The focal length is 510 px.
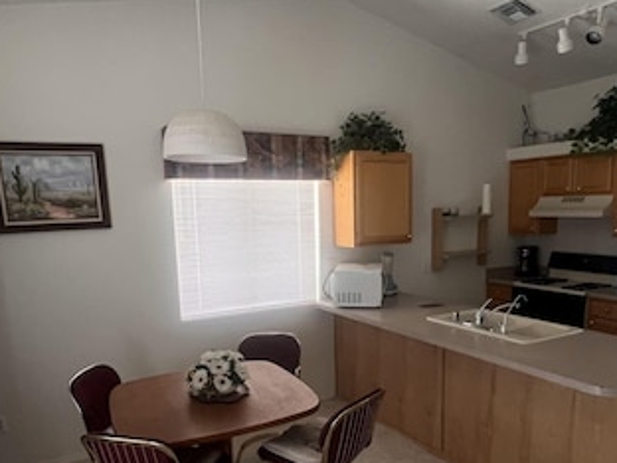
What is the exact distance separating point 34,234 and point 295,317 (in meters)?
1.87

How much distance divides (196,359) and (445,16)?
316cm

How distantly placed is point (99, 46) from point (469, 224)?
3316 millimetres

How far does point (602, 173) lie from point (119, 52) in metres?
3.70

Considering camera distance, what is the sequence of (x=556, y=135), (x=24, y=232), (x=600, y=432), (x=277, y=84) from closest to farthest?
(x=600, y=432), (x=24, y=232), (x=277, y=84), (x=556, y=135)

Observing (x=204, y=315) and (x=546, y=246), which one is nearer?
(x=204, y=315)

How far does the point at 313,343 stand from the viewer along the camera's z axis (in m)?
4.11

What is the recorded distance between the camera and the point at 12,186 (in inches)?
123

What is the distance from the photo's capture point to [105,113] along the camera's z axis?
11.0ft

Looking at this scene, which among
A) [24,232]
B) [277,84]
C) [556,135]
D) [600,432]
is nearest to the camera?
[600,432]

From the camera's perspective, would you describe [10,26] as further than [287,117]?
No

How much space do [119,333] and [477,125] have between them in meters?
3.52

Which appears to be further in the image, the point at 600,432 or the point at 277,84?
the point at 277,84

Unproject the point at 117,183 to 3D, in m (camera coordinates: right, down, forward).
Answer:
(-1.19, -0.28, 3.38)

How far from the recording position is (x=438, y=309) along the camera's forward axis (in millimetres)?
3638

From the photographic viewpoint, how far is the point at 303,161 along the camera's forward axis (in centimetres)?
392

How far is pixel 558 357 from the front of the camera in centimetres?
236

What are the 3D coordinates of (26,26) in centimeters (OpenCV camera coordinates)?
(-159, -113, 318)

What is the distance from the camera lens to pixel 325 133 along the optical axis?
406cm

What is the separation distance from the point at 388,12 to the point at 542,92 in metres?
1.82

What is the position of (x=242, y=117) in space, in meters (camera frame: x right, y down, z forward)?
(-0.45, -0.77, 3.76)

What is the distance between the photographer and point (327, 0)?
411cm

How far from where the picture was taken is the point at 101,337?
335cm
